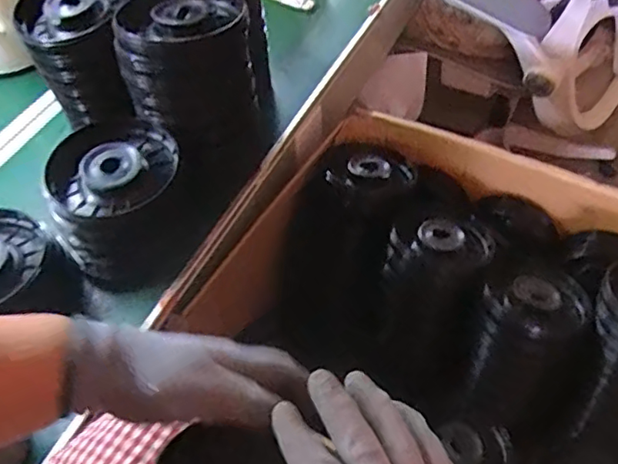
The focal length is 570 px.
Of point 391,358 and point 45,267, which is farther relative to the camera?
point 391,358

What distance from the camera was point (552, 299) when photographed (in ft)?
2.327

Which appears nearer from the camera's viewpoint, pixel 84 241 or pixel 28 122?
pixel 84 241

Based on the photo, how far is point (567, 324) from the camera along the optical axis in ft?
2.317

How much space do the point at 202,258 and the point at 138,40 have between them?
23.7 cm

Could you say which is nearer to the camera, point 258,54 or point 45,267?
point 45,267

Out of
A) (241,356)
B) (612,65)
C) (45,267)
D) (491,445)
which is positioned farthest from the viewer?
(612,65)

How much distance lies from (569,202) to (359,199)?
290 mm

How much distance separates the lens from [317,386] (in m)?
0.330

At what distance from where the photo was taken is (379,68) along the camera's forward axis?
3.361ft

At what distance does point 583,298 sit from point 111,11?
2.138 ft

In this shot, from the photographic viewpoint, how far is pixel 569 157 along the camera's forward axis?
1.480 metres

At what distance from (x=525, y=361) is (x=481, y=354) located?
54mm

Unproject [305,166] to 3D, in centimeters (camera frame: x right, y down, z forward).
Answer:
(-0.5, -9.0, 79.5)

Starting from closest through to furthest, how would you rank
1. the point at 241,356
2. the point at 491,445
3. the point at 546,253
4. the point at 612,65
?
1. the point at 241,356
2. the point at 491,445
3. the point at 546,253
4. the point at 612,65

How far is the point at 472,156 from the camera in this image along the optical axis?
814 millimetres

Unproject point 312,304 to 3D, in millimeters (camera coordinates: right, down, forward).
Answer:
(4, 96, 760)

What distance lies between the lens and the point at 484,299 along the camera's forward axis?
732 mm

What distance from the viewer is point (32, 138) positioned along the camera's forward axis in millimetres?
703

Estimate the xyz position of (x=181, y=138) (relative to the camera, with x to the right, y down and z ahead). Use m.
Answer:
(-0.148, -0.109, 0.667)

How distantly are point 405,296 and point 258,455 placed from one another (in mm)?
437

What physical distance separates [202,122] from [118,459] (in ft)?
1.251

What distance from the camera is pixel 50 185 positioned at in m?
0.566
